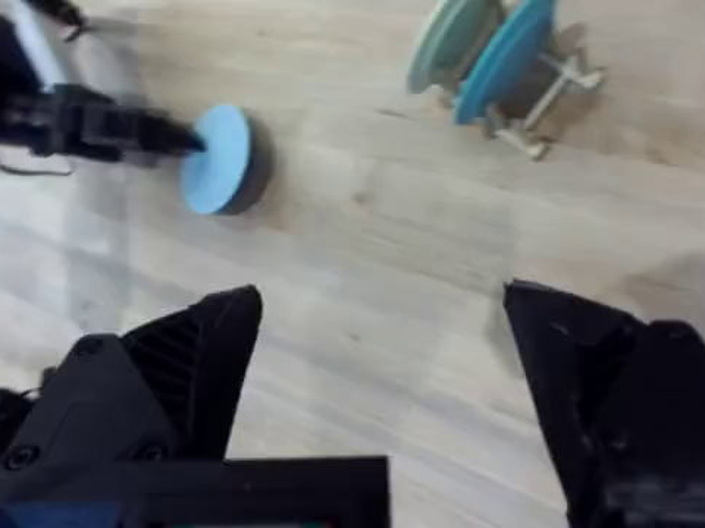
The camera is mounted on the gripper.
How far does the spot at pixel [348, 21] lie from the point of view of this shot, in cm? 51.5 cm
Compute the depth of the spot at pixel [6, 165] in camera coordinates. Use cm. 72.4 cm
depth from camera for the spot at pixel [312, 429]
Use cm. 52.1 cm
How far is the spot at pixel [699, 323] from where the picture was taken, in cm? 38.3 cm
